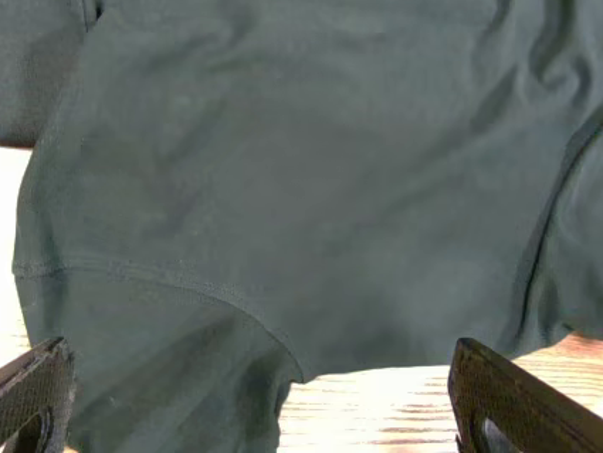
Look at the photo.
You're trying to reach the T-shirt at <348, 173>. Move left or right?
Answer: That's right.
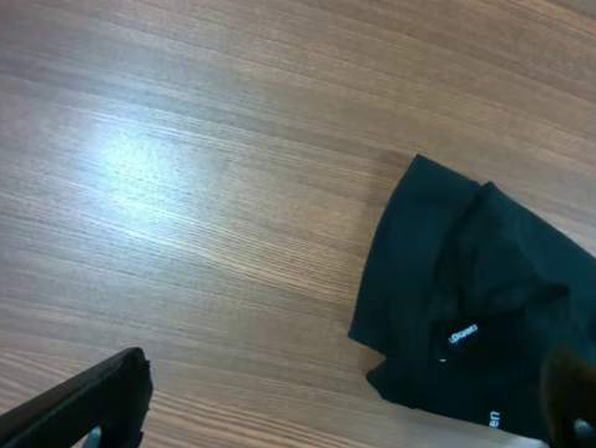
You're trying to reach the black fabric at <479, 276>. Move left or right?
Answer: That's right.
